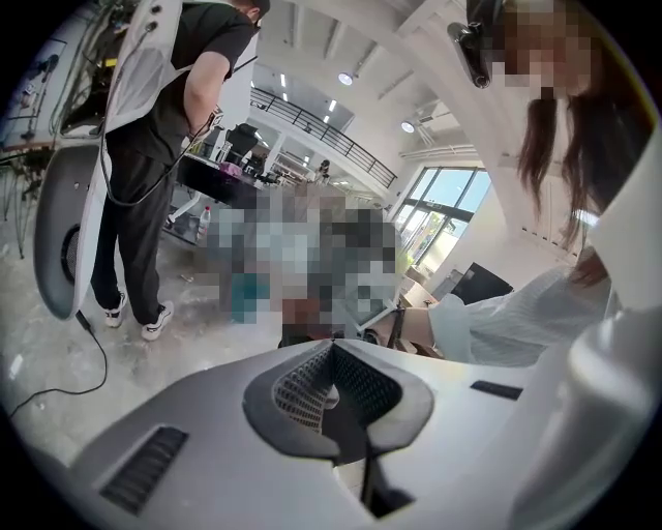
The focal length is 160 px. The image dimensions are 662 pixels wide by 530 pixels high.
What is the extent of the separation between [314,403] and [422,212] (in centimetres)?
621.0

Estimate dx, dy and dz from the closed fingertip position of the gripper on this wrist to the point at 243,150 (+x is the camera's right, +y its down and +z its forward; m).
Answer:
(-1.255, -1.692, 1.668)

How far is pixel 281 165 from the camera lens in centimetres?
506.6

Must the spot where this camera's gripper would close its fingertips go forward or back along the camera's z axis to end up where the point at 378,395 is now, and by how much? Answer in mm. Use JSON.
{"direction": "back", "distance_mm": 47}

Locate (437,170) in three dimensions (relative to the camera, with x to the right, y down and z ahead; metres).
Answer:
(4.139, -3.682, 4.853)

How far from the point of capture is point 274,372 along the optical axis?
66mm

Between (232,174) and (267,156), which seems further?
(267,156)

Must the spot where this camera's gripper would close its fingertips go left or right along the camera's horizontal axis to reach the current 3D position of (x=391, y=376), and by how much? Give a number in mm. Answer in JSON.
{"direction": "right", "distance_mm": 19}

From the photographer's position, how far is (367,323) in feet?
0.715

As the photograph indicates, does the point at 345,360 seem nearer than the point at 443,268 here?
Yes

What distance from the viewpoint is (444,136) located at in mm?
4017

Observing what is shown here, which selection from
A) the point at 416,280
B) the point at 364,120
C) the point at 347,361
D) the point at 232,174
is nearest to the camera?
the point at 347,361

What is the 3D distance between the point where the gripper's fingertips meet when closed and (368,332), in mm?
172

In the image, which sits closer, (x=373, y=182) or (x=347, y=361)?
(x=347, y=361)

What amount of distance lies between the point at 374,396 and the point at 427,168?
25.183 feet

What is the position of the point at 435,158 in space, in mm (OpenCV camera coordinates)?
(4004, -4031, 4610)

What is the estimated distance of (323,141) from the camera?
5.121 m

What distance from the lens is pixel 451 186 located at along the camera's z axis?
420.5 centimetres

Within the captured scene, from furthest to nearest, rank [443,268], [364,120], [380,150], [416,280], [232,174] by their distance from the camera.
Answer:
1. [380,150]
2. [364,120]
3. [416,280]
4. [443,268]
5. [232,174]

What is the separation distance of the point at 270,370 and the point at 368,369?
1.96 inches

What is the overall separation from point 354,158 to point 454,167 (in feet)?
12.665

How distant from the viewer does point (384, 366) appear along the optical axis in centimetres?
6.6

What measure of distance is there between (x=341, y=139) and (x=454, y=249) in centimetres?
557.4

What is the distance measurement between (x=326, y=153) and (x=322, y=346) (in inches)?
266.36

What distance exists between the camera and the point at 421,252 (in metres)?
4.559

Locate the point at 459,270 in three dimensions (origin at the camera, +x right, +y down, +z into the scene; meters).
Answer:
(3.088, 0.144, 3.121)

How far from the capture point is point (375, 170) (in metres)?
5.991
